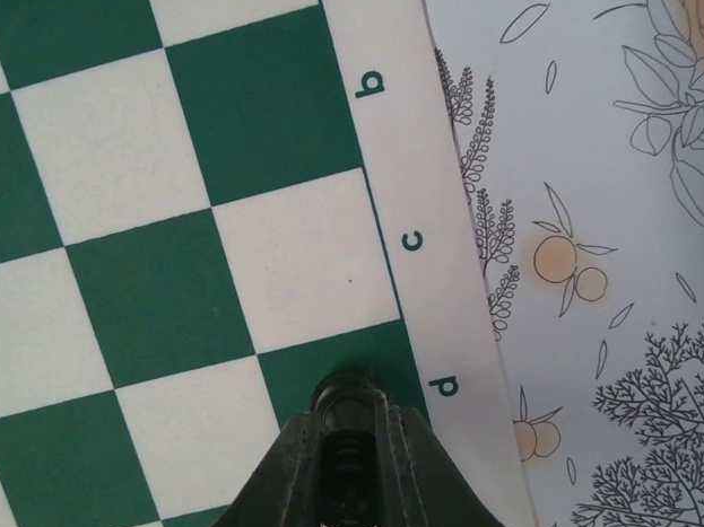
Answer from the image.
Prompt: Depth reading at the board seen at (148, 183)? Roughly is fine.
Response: Around 11 cm.

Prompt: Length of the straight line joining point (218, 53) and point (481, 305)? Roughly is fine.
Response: Around 8 cm.

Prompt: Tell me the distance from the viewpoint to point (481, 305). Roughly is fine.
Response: Around 12 cm.

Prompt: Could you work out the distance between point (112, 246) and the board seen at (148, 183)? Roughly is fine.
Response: Around 2 cm.

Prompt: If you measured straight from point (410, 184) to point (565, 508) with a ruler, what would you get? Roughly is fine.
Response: Around 9 cm.

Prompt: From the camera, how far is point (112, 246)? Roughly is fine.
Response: Around 11 cm.

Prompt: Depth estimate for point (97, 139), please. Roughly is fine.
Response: Around 11 cm.

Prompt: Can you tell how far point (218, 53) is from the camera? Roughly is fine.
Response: Around 11 cm.

